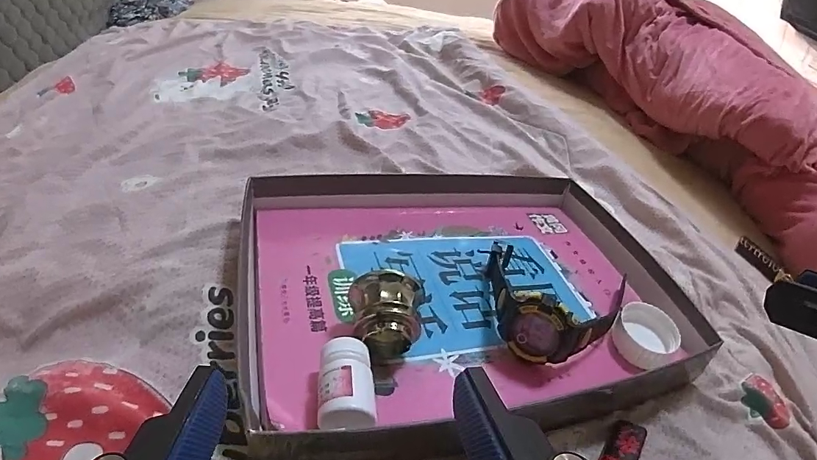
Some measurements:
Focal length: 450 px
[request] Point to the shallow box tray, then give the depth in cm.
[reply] 592,287, 31.4 centimetres
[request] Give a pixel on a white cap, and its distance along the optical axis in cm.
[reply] 646,334, 26.1 centimetres
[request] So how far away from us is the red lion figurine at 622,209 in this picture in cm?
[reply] not in the image
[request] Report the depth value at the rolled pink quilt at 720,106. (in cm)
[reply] around 47.7 centimetres
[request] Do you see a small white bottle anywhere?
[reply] yes
